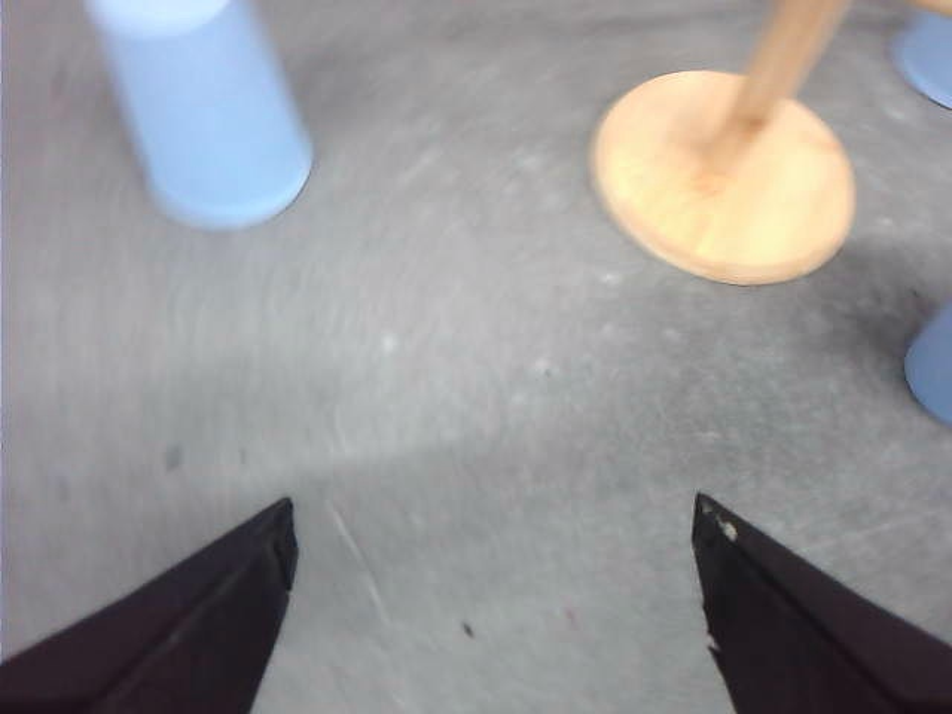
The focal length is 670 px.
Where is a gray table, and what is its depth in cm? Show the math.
Pixel: (491, 387)
Opposite edges: (11, 356), (902, 356)
Size in pixels = 902 - 11 = 891 px
Physical size ≈ 44.4 cm
Depth = focal length × physical size / size in pixels = 670 × 44.4 / 891 = 33.4 cm
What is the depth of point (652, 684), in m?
0.28
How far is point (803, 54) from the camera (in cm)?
31.3
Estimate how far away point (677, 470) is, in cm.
32.3
